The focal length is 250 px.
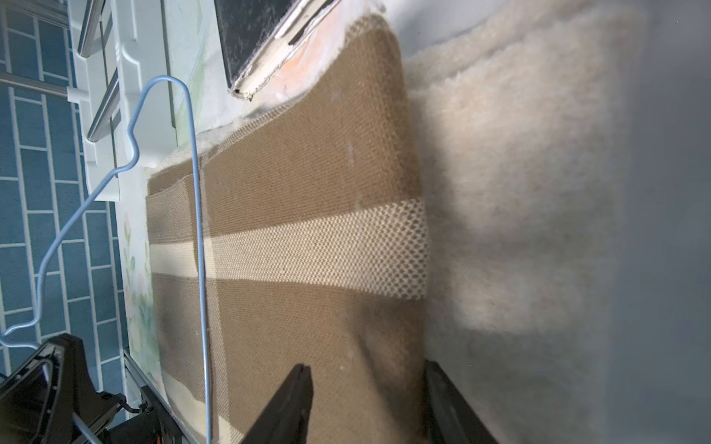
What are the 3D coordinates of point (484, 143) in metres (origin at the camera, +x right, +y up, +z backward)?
(0.049, 0.031, -0.097)

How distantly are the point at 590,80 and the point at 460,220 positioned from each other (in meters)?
0.058

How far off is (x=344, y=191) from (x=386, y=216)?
2.2 cm

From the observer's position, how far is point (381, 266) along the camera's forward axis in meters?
0.098

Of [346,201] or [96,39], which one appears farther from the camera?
[96,39]

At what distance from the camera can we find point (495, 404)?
4.13 inches

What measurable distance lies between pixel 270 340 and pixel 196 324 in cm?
13.5

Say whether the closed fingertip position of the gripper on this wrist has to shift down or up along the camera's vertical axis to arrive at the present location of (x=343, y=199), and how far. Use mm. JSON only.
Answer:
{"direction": "up", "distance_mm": 63}

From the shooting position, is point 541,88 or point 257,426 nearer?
point 257,426

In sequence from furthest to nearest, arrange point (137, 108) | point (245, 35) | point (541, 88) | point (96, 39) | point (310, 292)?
point (96, 39), point (137, 108), point (245, 35), point (310, 292), point (541, 88)

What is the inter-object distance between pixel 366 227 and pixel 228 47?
0.180 m

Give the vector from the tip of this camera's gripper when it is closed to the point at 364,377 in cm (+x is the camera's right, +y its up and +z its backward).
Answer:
(0.2, -0.8, -1.1)

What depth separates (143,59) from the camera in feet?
0.940

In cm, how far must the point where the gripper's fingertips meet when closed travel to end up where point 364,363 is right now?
1.0

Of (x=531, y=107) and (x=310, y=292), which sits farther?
(x=310, y=292)

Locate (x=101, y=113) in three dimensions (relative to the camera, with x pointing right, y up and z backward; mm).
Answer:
(-419, 178, -405)

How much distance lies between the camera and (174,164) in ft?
0.829

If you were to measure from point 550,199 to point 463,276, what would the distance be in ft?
0.138

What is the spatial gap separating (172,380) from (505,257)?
0.405 metres

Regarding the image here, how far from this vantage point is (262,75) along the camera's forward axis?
0.179 m

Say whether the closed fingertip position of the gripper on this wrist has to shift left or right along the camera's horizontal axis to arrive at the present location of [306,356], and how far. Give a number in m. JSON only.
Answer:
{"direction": "left", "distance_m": 0.029}

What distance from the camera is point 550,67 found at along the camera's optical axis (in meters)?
0.085

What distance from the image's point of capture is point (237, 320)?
0.594ft

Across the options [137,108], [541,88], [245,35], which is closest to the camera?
[541,88]

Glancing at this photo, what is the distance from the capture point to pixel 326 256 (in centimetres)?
11.7

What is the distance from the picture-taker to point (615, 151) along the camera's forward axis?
78 millimetres

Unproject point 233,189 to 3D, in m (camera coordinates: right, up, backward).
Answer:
(-0.087, 0.026, -0.172)
